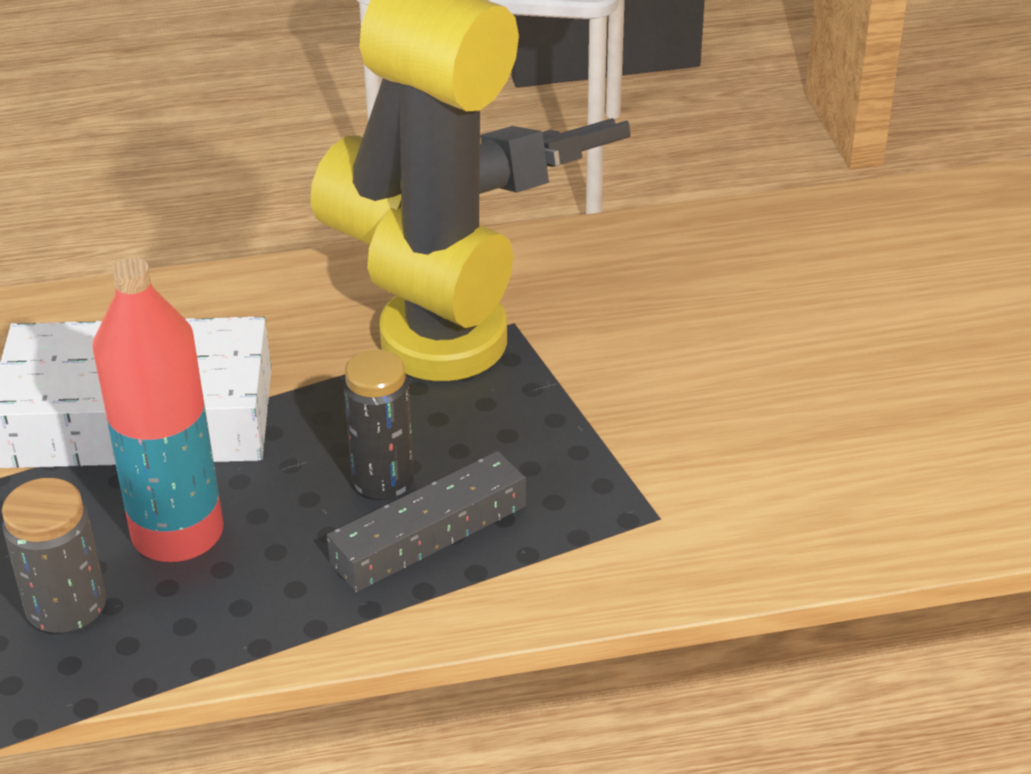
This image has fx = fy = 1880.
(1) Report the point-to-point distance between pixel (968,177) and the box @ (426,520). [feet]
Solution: 2.9 feet
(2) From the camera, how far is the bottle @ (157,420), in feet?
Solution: 5.4 feet
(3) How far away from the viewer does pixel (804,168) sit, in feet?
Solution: 11.4 feet
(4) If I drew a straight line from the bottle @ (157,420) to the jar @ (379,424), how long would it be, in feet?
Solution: 0.7 feet
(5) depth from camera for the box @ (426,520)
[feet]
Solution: 5.7 feet
